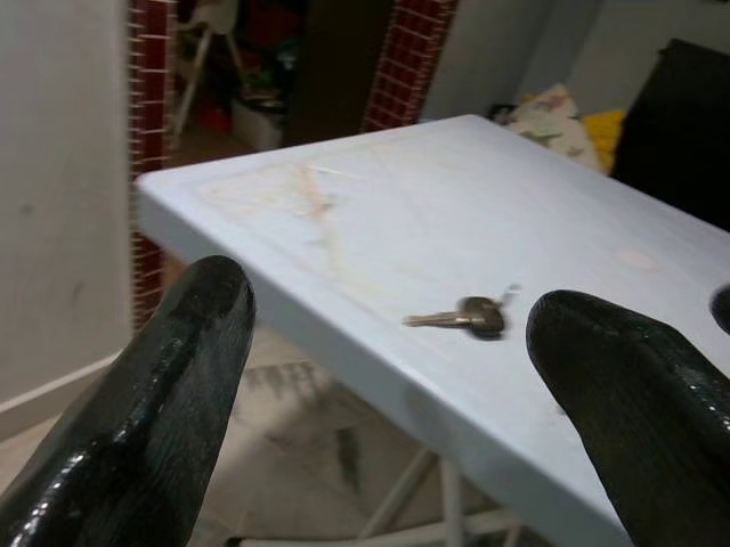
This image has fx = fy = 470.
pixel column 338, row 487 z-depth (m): 0.93
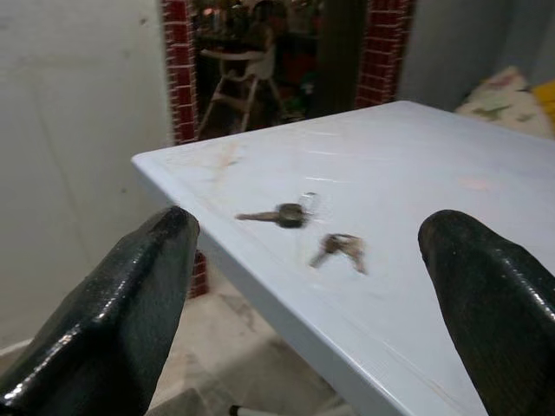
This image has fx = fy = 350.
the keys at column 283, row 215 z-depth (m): 0.39
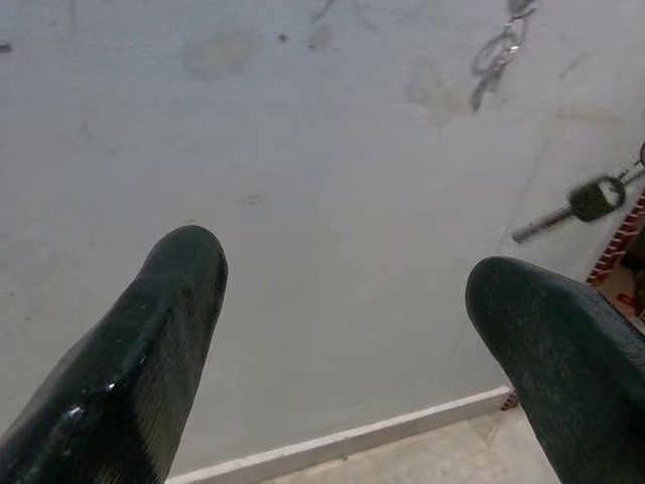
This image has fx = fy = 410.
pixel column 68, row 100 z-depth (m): 0.37
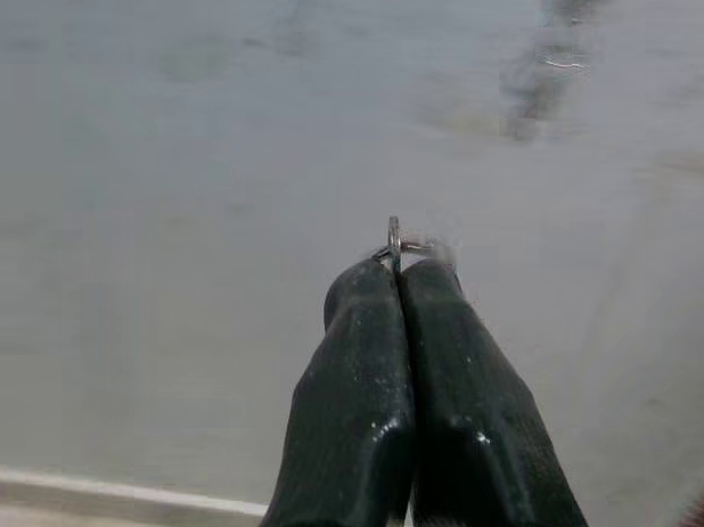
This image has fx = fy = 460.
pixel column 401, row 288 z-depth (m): 0.09
